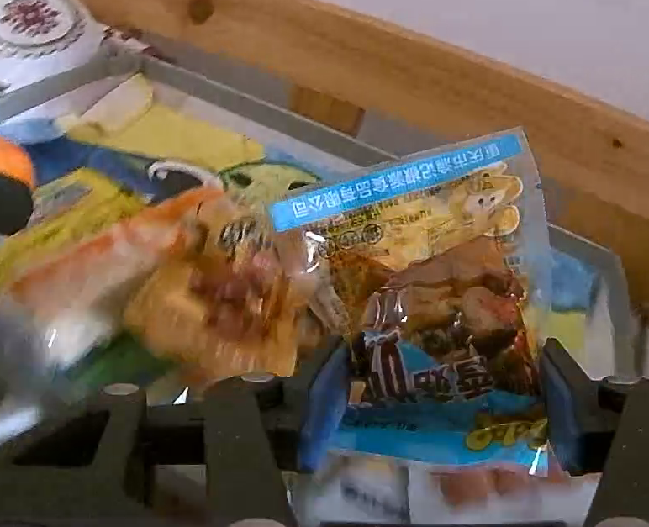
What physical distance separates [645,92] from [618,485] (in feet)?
1.28

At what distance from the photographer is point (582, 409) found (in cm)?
9.8

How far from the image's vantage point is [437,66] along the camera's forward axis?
0.36 meters

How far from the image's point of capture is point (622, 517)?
0.06m

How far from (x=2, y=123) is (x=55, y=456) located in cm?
30.0

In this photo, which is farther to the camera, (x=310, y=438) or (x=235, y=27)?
(x=235, y=27)

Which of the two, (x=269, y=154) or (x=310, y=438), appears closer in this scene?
(x=310, y=438)

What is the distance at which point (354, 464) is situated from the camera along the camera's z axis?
0.20 meters

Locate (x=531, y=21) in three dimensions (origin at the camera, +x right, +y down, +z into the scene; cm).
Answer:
(13.9, -16.6, 39.1)

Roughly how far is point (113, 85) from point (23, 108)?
0.257ft

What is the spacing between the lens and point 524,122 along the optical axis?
350 millimetres

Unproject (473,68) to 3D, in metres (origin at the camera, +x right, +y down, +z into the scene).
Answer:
(0.086, -0.115, 0.351)

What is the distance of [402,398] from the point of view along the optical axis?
13.1cm

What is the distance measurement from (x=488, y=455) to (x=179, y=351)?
124 mm

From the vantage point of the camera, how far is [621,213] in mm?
345

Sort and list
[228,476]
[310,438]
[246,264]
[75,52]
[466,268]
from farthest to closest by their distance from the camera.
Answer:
[75,52] → [246,264] → [466,268] → [310,438] → [228,476]

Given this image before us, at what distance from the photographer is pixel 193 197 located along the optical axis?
290mm

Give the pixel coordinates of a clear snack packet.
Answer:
[435, 296]
